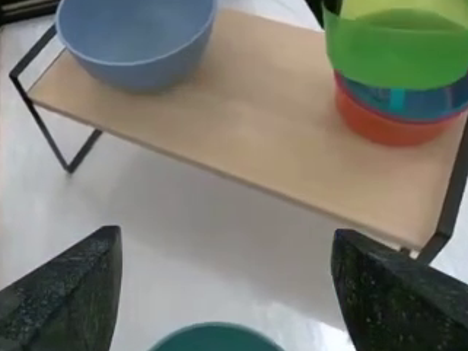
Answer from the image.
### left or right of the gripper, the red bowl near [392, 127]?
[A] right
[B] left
A

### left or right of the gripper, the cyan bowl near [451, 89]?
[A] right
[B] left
A

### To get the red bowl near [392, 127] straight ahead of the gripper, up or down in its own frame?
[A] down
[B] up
A

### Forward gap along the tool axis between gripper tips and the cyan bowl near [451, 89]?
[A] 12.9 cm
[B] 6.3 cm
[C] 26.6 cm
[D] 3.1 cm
C

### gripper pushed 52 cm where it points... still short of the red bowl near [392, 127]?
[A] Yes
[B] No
B

